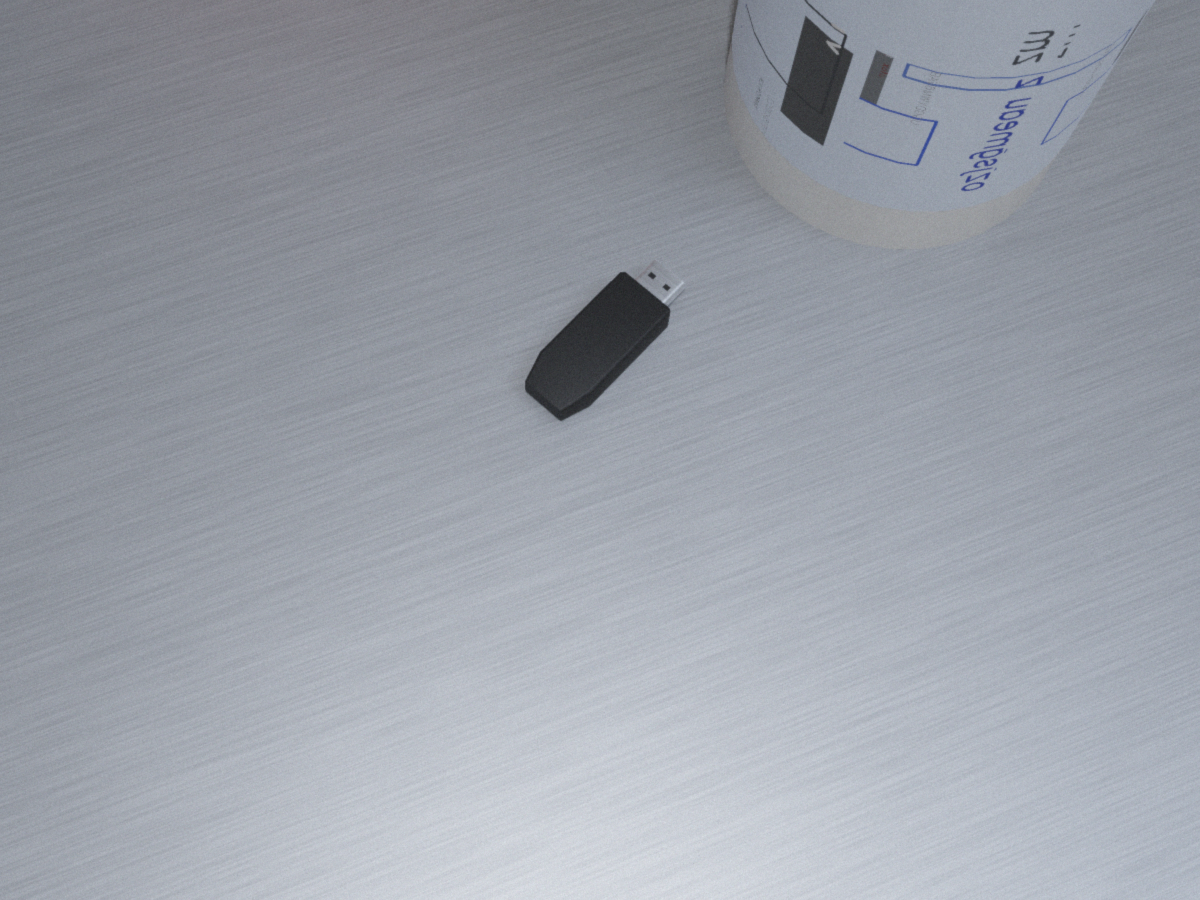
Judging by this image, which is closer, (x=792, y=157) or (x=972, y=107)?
(x=972, y=107)

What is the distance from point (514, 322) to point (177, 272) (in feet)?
0.214

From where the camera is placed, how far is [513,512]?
0.254m

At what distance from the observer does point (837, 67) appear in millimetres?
232

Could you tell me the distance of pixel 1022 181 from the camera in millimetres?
261

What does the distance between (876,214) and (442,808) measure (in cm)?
13.3

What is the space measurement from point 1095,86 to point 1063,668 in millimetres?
101

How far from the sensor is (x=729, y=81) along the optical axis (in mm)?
277

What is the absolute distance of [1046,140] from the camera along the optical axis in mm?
248

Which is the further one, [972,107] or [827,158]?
[827,158]

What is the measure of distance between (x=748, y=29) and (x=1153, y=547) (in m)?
0.119

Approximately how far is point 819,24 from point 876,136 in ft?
0.079

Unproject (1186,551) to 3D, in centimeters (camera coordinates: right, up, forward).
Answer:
(10.7, -1.8, 25.6)

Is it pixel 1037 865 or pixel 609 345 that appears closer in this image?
pixel 1037 865

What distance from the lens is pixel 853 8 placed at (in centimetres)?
21.8

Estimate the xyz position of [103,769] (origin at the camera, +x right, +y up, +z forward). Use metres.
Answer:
(-0.084, -0.054, 0.237)

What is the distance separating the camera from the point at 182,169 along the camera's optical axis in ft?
0.906

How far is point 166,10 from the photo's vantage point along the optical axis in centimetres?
28.9

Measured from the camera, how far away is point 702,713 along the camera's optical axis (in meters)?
0.243

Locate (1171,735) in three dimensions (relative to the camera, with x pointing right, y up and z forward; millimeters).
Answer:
(99, -50, 244)

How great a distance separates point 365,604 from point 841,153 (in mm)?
116
